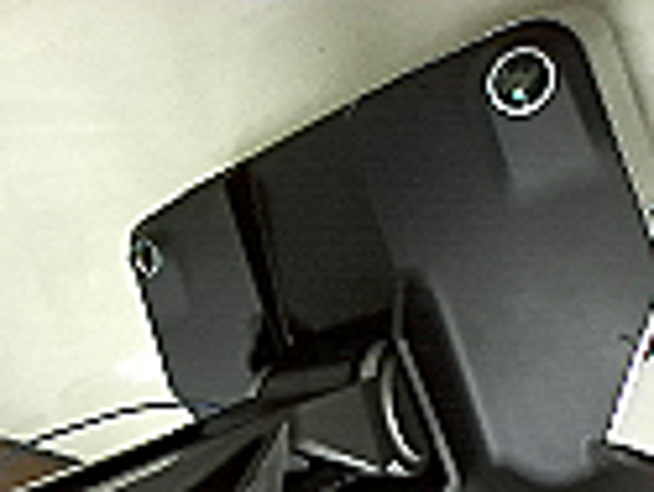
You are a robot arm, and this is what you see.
**Question:** Can you tell how far pixel (421, 264) is from the camera? Tell me briefly.
**Answer:** 468 mm.

**Question:** For pixel (483, 269) and pixel (232, 81), whose distance to the camera is larger? Answer in a sentence.
**Answer:** The farther one is pixel (232, 81).

**Question:** Check which of pixel (614, 274) and pixel (222, 39) is farther from the camera. Answer in a sentence.
**Answer:** That's pixel (222, 39).

**Question:** Give the depth of pixel (541, 437) relative to the camera. Tell me briefly.
**Answer:** 427 mm.

